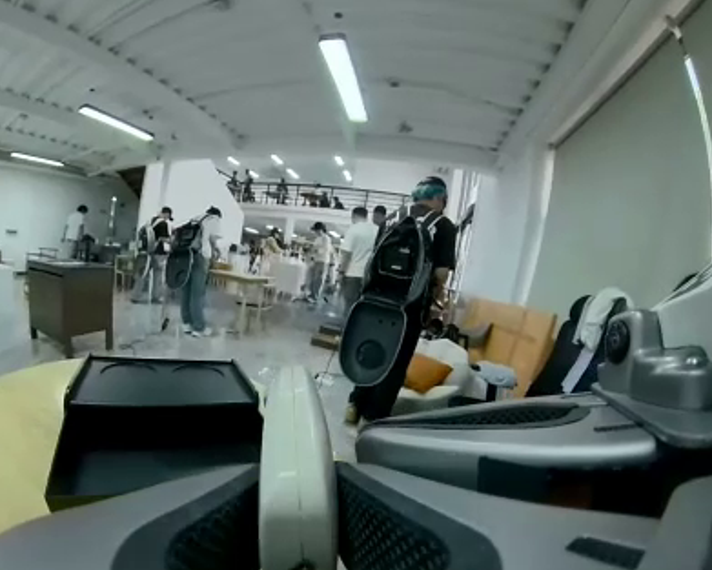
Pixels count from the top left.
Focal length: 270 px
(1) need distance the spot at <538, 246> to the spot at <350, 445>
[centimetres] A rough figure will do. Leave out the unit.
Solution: 266
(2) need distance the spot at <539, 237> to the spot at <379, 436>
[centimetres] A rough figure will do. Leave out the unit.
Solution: 331
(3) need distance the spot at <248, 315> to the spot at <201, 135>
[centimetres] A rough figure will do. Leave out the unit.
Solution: 306
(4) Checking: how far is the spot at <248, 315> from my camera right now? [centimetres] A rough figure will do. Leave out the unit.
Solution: 344
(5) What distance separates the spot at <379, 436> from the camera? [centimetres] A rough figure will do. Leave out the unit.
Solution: 10
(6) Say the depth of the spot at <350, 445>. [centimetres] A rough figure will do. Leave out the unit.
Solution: 159
